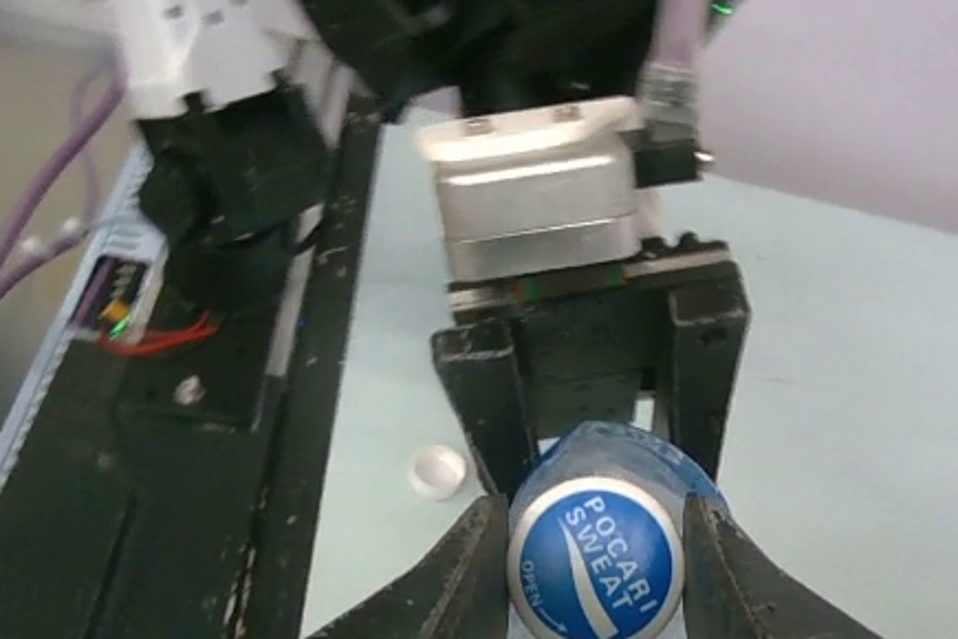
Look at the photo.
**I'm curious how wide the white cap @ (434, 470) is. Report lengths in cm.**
That'd be about 3.2 cm.

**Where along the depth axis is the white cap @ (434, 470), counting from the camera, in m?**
Maybe 0.500 m.

